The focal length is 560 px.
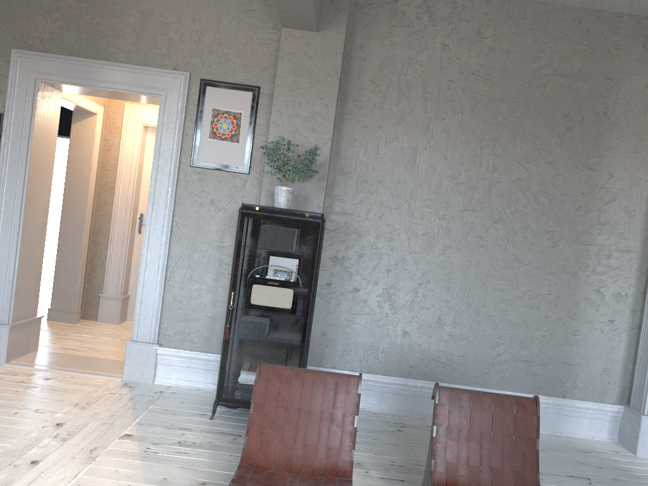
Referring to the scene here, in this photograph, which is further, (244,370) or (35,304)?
(35,304)

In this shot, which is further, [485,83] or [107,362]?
[107,362]

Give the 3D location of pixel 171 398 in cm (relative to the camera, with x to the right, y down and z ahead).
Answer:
(-127, 113, 404)

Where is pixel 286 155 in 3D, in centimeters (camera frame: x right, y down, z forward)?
(-44, -62, 398)

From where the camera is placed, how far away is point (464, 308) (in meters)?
4.37

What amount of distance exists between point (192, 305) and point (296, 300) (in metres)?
1.06

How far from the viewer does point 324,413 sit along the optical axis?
2.61m

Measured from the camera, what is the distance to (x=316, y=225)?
12.2ft

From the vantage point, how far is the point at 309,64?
13.4 feet

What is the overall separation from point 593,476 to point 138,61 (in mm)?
4359

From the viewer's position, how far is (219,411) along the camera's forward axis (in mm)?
3919

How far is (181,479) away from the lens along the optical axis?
2883 millimetres

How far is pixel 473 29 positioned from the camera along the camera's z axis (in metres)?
4.30

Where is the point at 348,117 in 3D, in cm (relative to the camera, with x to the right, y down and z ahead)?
(0, -97, 431)

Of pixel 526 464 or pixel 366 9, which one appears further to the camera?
pixel 366 9

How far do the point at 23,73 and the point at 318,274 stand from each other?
2.72 metres

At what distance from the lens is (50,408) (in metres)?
3.58

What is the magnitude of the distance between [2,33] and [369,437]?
4047 millimetres

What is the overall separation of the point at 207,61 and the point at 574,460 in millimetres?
3934

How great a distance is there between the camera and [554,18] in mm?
4304

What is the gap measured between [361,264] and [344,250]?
0.55ft

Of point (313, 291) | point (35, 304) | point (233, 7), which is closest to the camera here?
point (313, 291)

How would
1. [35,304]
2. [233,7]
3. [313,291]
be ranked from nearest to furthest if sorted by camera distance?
[313,291], [233,7], [35,304]
